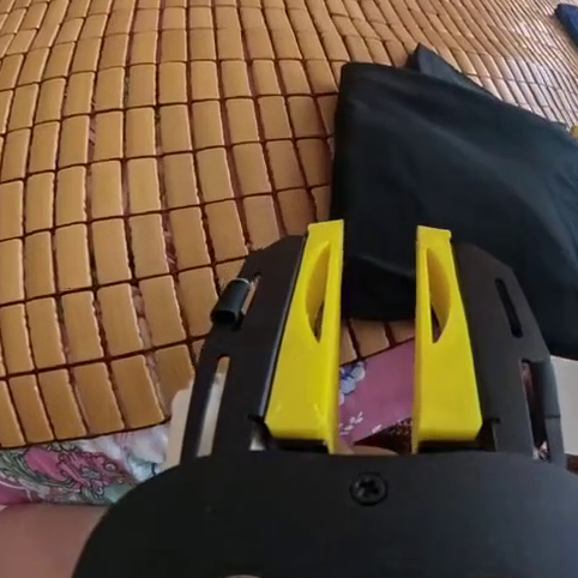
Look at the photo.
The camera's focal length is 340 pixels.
Can you tell how far point (x=148, y=248) is from the camera? (Unit: centimetres) Answer: Approx. 19.7 cm
Can you tell me whether point (x=485, y=332) or point (x=230, y=203) is closer to the camera? Answer: Point (x=485, y=332)
Find the depth of point (x=399, y=42). (Unit: centimetres) Answer: Approx. 27.2 cm
Estimate the distance between the camera and point (x=395, y=383). (Unit: centimetres) Answer: Approx. 22.2 cm
How far off is point (x=359, y=95) from whoever took this picture? (Unit: centimetres) Answer: Approx. 21.3 cm
Please report the distance between the lens and point (x=180, y=198). (Unit: centimetres) Answer: Approx. 20.6 cm
